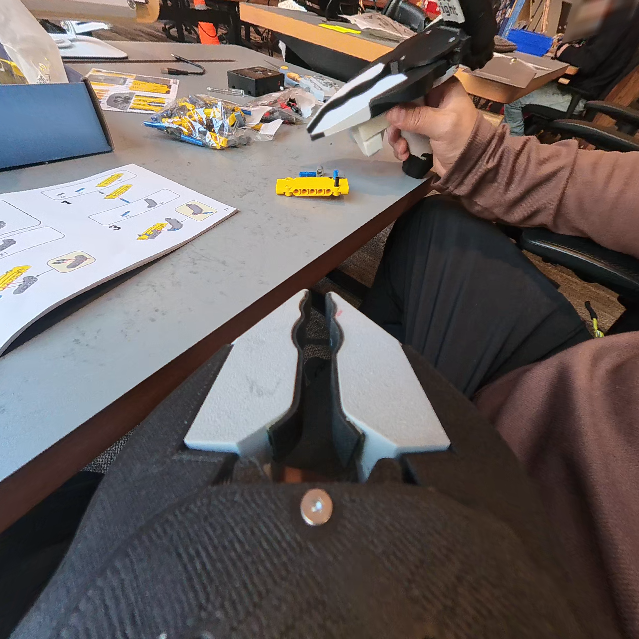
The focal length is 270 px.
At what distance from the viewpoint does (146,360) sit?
0.141m

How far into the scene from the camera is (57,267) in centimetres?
16.0

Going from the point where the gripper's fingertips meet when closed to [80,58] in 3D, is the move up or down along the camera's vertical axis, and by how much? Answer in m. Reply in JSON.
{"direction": "up", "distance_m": 0.432}

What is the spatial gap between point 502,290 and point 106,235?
1.206ft

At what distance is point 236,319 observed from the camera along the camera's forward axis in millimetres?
171

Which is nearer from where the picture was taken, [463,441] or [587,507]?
[463,441]

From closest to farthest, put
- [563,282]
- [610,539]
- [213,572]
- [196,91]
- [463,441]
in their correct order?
[213,572] → [463,441] → [610,539] → [196,91] → [563,282]

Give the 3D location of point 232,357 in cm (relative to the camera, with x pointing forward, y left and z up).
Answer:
(9.0, 2.9, -1.3)

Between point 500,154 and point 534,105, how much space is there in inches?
103.07

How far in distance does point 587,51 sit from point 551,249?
245.4 cm

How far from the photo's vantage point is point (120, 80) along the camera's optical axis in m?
0.421

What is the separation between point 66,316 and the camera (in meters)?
0.150

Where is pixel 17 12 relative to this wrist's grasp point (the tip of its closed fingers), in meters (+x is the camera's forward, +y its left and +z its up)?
(0.050, 0.227, 0.216)

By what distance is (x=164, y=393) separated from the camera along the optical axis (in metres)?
0.149

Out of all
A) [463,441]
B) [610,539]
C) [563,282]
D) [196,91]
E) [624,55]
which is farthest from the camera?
[624,55]

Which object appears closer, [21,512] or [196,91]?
[21,512]

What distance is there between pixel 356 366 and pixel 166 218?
212 mm

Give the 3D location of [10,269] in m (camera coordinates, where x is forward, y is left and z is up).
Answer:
(0.152, 0.175, 0.028)

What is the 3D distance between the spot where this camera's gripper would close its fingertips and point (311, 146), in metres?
0.310

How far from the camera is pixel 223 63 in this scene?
60.4 centimetres

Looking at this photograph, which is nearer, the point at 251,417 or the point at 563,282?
the point at 251,417

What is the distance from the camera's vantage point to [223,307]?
17.1 centimetres

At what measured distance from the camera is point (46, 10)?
37.8 centimetres

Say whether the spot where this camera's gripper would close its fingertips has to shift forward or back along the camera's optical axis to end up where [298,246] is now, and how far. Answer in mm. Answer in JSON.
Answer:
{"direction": "forward", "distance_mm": 71}

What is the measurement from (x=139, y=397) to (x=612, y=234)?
443 millimetres

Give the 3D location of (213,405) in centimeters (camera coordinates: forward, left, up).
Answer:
(7.3, 2.9, -2.4)

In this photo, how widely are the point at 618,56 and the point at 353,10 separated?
2.026 meters
